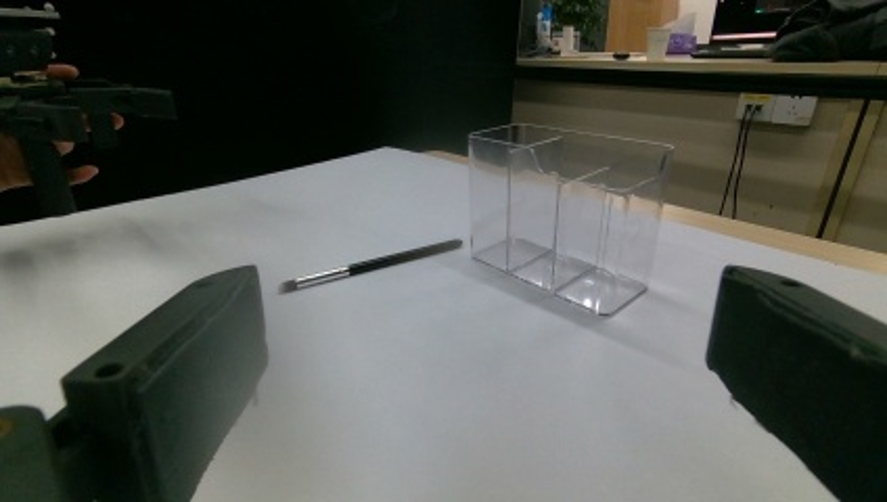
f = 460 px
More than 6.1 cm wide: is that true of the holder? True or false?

True.

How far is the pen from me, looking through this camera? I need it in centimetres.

36.0 cm.

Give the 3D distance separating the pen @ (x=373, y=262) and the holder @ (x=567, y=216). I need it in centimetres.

15.7 cm.

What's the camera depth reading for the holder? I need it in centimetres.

28.1 cm.

